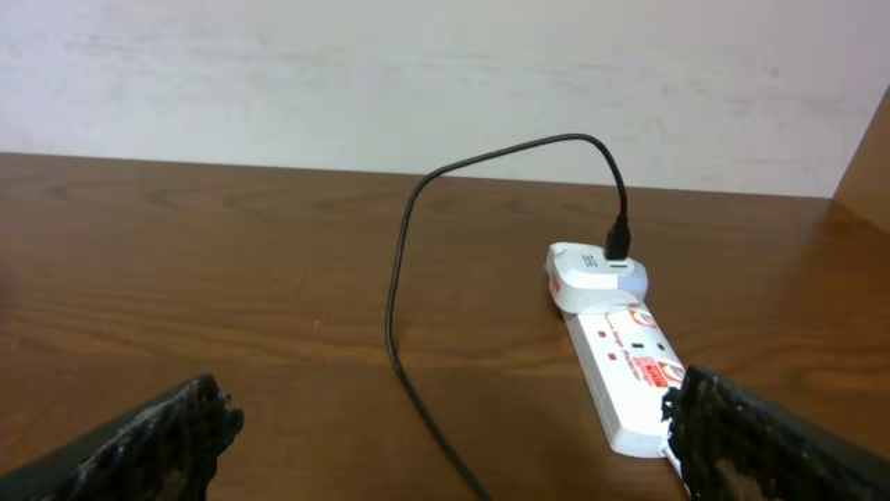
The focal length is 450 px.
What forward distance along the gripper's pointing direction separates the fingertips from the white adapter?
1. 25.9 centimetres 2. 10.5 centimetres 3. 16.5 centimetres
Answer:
3. 16.5 centimetres
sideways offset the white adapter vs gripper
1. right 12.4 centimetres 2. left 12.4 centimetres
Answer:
1. right 12.4 centimetres
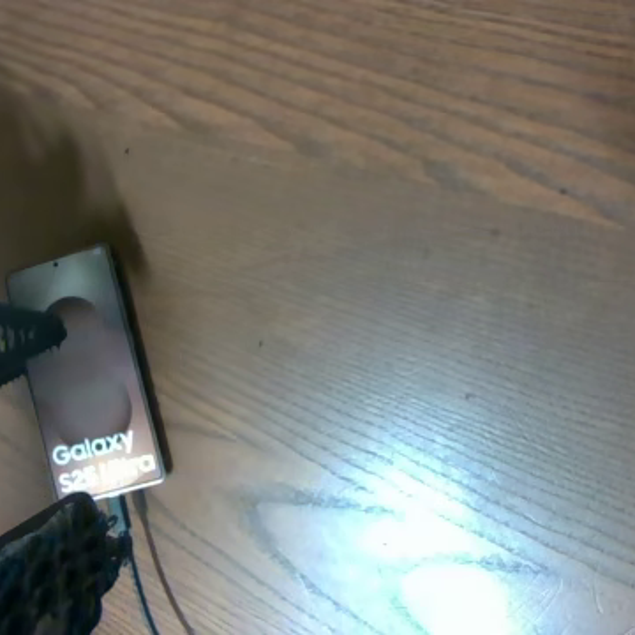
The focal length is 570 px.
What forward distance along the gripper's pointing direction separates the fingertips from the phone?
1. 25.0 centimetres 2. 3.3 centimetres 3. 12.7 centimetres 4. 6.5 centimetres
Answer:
1. 25.0 centimetres
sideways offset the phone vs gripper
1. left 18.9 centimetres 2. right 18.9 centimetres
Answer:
1. left 18.9 centimetres
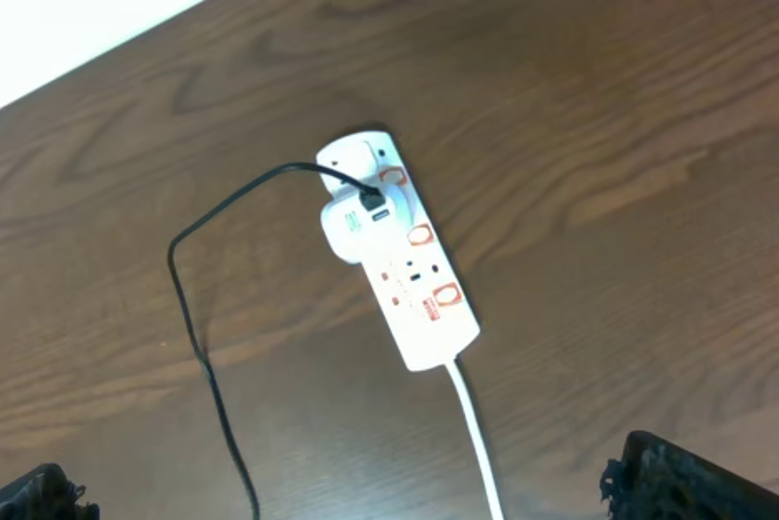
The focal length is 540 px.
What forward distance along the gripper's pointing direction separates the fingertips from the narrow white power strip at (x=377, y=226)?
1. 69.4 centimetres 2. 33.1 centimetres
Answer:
2. 33.1 centimetres
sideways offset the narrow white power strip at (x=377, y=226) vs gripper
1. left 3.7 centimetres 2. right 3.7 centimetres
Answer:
2. right 3.7 centimetres
